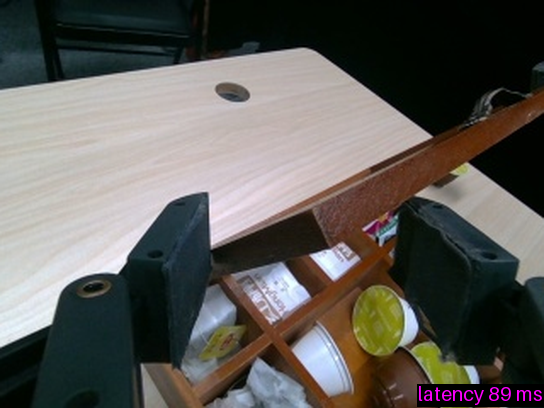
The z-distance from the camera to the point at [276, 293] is 11 inches.
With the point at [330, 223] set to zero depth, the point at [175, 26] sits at 40 inches.
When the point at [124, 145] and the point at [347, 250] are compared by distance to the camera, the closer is the point at [347, 250].
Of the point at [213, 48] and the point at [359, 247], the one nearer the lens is the point at [359, 247].
